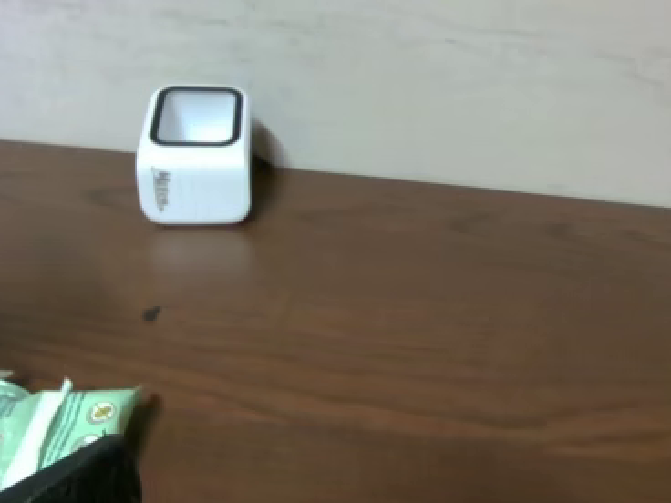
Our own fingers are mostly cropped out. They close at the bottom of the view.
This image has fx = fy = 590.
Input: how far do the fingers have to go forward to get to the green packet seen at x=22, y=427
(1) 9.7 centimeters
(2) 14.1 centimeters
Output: 2
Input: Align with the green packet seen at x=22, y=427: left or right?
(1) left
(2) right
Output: 1
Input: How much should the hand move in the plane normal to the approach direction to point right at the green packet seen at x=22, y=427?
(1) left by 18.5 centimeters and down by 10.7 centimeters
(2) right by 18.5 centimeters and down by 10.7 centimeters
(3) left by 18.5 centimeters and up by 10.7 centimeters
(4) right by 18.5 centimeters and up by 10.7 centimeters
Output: 1
